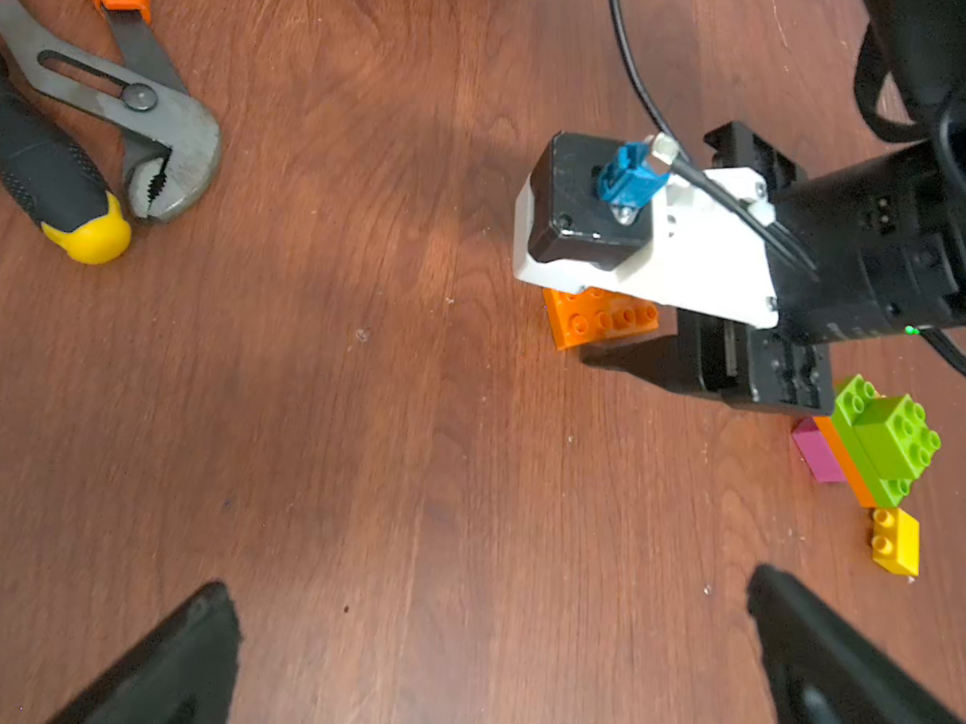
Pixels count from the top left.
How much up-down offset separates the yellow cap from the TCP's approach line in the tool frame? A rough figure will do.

up by 20 mm

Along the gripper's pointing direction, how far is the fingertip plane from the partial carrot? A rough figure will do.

approx. 181 mm

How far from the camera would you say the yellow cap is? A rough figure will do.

approx. 185 mm

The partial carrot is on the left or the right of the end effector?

right

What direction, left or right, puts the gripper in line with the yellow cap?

left

